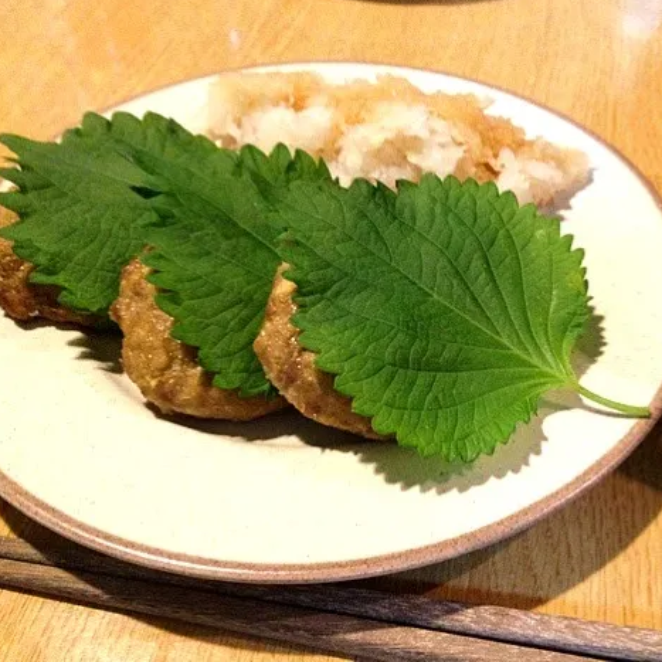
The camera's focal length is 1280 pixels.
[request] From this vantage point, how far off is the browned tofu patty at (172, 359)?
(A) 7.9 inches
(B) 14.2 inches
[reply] B
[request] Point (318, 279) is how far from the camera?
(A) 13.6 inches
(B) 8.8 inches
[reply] A
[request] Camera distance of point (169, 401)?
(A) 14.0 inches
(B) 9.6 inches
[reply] A
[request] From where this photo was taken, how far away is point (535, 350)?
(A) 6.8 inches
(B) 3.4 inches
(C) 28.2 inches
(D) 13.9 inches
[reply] D
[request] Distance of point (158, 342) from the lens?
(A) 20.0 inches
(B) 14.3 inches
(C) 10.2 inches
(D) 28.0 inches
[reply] B
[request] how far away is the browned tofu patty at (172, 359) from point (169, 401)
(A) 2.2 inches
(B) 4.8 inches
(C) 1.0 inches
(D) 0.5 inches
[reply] D
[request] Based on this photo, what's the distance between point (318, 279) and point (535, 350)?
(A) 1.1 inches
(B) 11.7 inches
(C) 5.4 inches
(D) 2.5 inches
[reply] D
